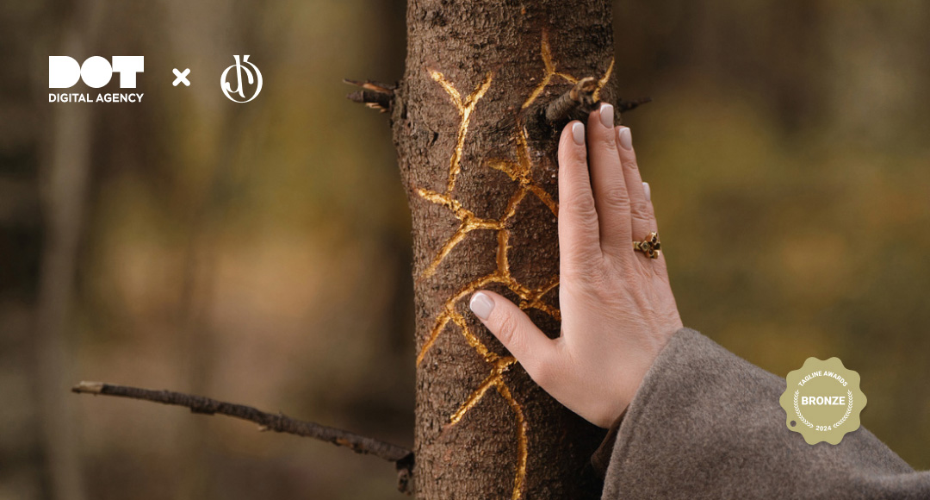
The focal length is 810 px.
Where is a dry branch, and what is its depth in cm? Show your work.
Location: (260, 418)
Endpoints: (82, 382), (411, 457)
Size in the image = sqrt((411 - 82)**2 + (457 - 382)**2) = 337 px
Actual size ~ 19.5 cm
Depth = focal length * actual size / size in the image = 810 * 19.5 / 337 = 46.9 cm
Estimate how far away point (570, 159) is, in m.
0.397
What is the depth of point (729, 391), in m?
0.376
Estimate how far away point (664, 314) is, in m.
0.412
